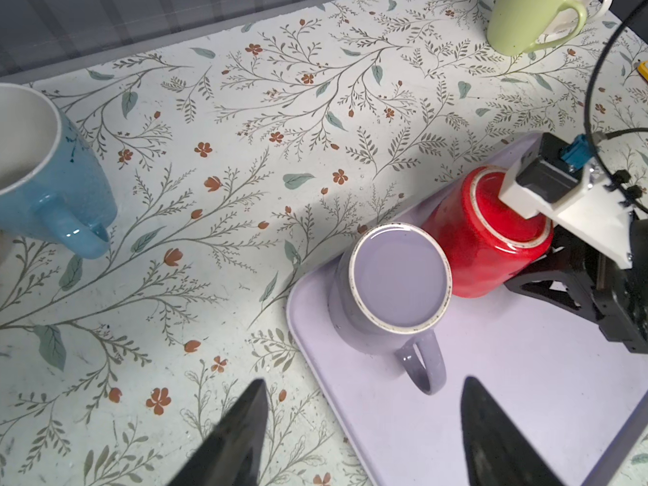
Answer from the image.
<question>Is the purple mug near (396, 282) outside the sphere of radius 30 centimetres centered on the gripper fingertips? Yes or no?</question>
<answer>no</answer>
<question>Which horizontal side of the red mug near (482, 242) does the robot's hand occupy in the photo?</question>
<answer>left</answer>
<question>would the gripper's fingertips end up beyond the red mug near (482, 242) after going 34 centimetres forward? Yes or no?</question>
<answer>yes</answer>
